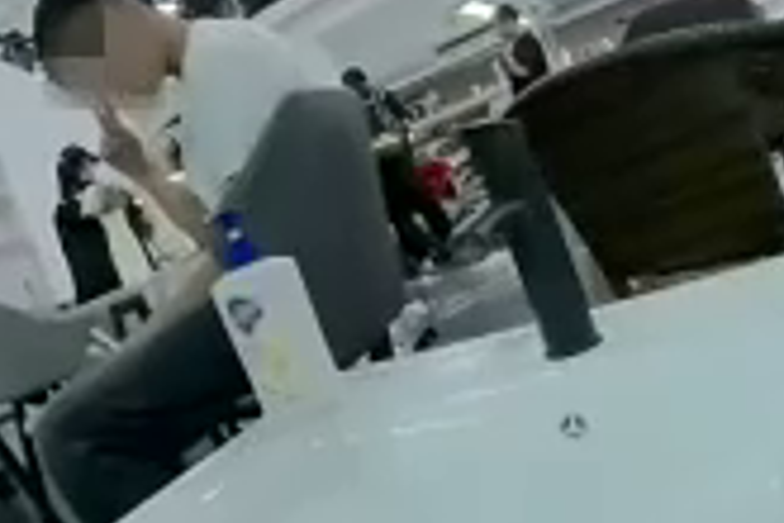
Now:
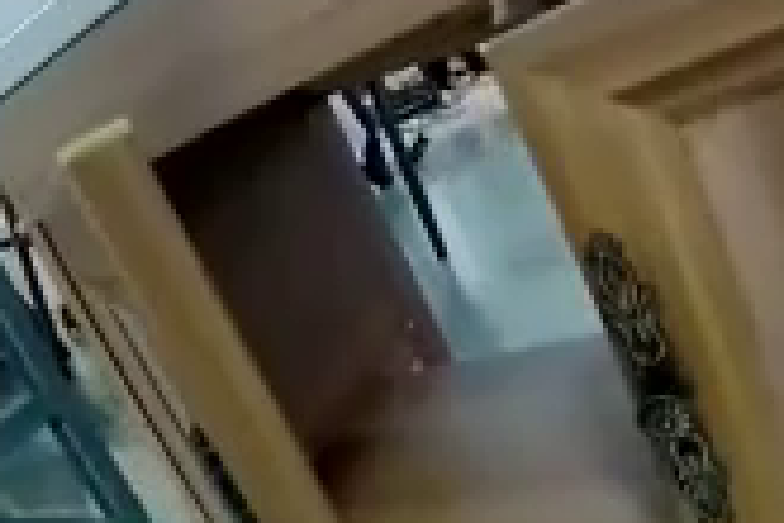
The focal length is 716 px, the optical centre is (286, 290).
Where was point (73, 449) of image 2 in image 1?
out of view
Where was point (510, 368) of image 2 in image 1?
out of view
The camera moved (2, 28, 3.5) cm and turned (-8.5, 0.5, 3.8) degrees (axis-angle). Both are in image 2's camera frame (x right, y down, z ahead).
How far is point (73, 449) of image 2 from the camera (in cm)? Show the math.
In image 1: out of view, so can't triangulate
Depth by eye ≈ 115.4 cm
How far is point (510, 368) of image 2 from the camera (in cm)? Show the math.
In image 1: out of view, so can't triangulate
Depth by eye ≈ 55.2 cm
